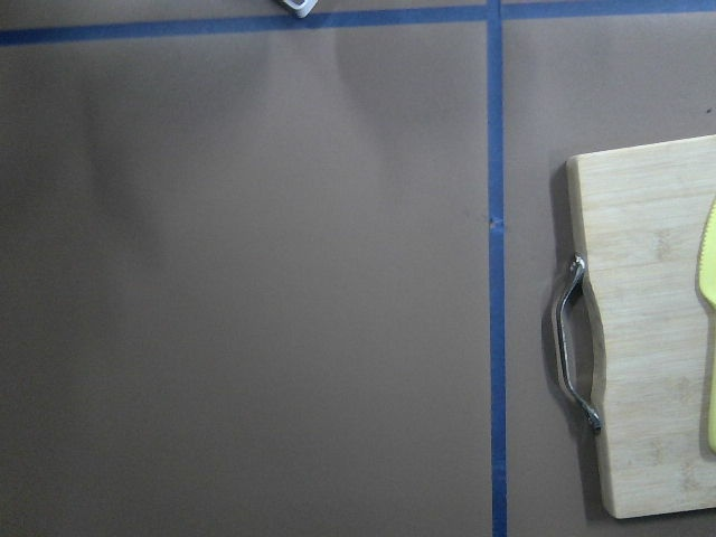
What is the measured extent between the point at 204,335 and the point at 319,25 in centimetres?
21.4

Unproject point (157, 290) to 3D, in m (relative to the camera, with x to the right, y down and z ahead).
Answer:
(-0.133, 0.012, 0.343)

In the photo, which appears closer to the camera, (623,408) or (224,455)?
(623,408)

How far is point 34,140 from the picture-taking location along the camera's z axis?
0.339 metres

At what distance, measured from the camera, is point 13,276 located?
0.344 metres

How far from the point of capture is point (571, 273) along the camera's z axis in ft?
1.083

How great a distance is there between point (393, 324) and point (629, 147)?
189 mm

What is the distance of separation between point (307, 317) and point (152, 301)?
0.336ft

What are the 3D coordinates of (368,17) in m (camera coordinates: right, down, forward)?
(0.006, -0.161, 0.330)

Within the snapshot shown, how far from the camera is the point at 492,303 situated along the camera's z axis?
0.340 m

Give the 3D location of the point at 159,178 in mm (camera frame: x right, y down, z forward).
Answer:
(-129, -61, 338)

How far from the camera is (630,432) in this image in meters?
0.328

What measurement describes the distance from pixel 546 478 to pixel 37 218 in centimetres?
37.8

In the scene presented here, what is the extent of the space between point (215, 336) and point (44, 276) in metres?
0.120

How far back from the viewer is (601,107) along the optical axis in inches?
12.99

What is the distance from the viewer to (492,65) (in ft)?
1.082

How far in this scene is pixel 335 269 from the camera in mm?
340

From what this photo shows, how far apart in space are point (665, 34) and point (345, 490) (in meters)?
0.360

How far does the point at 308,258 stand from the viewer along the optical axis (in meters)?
0.340
